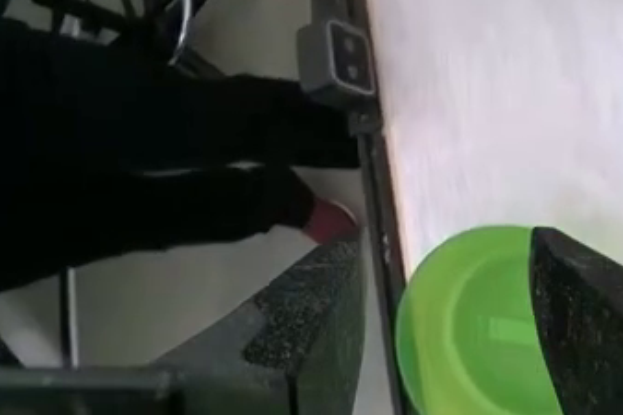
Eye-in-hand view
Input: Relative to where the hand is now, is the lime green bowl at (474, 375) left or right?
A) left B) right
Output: B) right
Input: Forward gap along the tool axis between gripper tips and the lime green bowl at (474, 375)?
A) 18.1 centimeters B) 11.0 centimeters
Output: A) 18.1 centimeters
